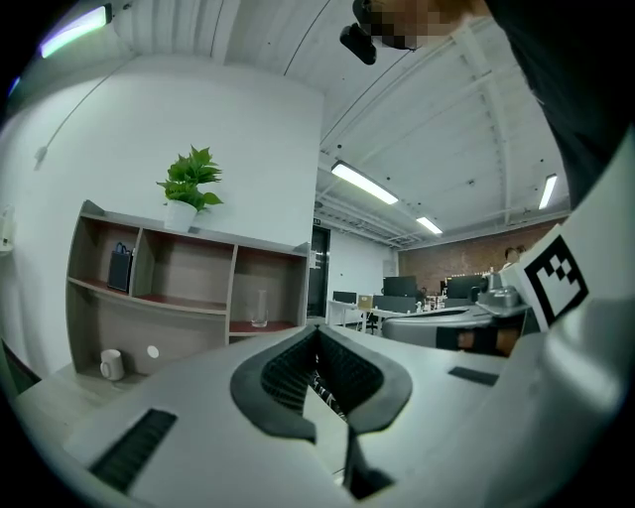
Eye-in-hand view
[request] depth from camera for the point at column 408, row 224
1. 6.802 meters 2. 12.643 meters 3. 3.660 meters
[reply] 3
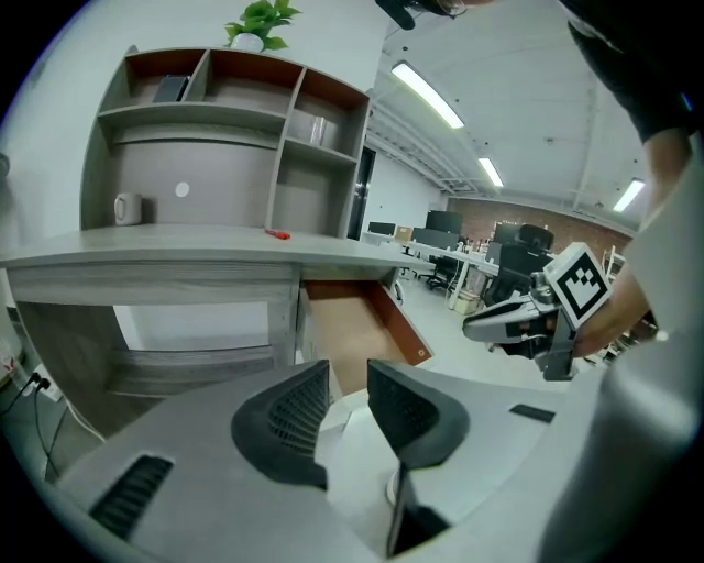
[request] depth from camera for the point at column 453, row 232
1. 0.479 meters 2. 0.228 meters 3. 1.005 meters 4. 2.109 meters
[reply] 4
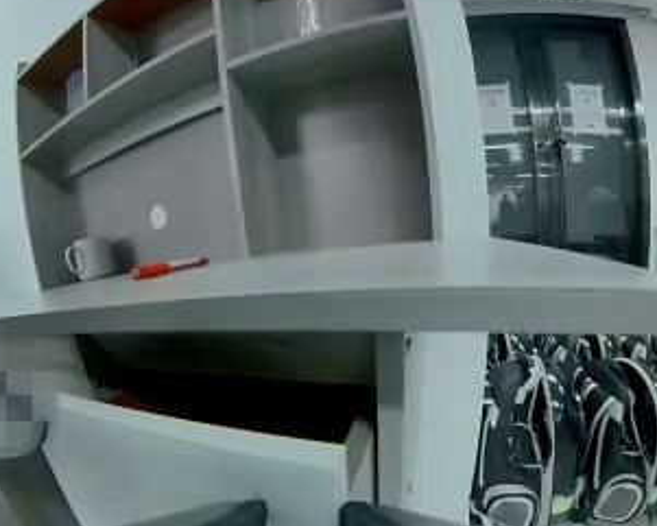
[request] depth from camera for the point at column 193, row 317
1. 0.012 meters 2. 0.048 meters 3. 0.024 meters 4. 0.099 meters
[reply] 4
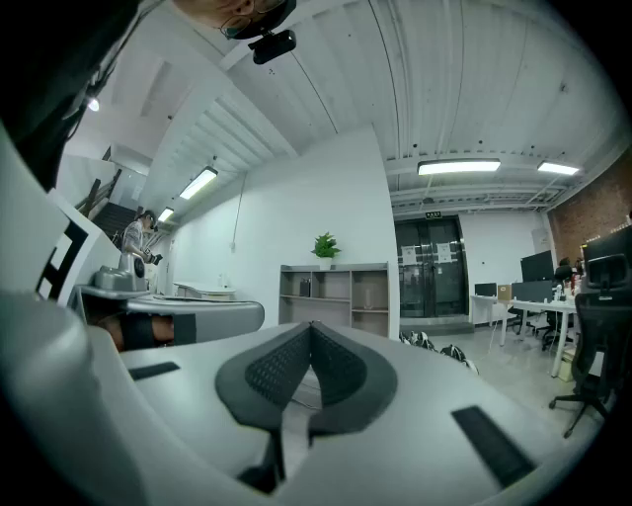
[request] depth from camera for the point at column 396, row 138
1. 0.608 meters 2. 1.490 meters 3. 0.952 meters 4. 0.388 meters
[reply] 2
